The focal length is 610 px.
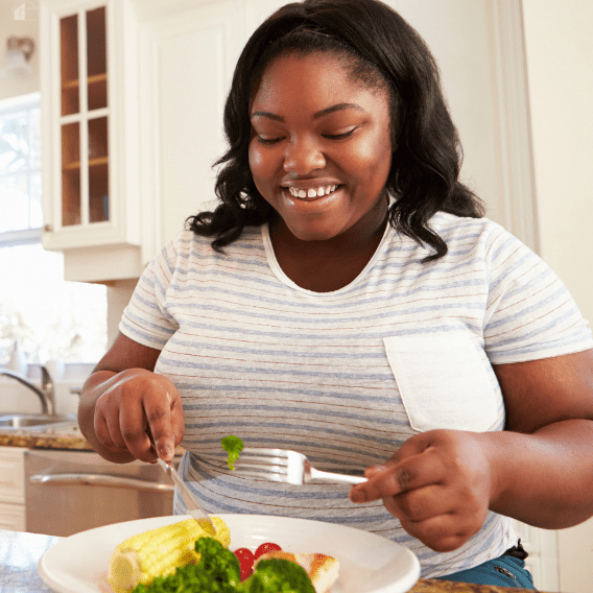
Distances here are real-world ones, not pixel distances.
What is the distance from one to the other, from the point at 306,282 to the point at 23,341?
258 centimetres

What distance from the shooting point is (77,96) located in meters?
2.55

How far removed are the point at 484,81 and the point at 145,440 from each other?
168 cm

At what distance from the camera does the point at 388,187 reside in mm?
984

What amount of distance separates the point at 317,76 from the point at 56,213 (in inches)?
78.5

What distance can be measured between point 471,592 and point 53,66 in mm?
2611

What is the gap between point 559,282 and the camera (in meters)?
0.83

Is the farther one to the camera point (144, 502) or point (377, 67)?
point (144, 502)

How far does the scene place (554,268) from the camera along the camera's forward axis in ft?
5.48

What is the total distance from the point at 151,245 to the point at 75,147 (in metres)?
0.56

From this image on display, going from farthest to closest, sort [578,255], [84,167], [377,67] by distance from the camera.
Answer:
[84,167], [578,255], [377,67]

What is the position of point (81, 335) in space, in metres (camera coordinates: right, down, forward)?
(-1.05, 0.19, 2.96)

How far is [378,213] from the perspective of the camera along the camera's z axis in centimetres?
97

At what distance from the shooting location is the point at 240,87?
3.05ft

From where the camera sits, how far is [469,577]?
0.77m

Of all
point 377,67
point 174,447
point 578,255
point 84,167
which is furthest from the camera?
point 84,167

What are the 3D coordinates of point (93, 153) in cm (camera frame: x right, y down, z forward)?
(-84, -59, 250)

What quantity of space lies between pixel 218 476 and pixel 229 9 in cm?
198

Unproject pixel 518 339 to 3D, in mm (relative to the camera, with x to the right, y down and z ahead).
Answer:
(293, 57, 805)

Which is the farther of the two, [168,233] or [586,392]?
[168,233]

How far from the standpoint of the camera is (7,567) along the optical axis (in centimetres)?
67

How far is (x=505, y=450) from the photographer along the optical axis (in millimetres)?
611

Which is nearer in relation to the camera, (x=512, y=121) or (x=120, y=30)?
(x=512, y=121)
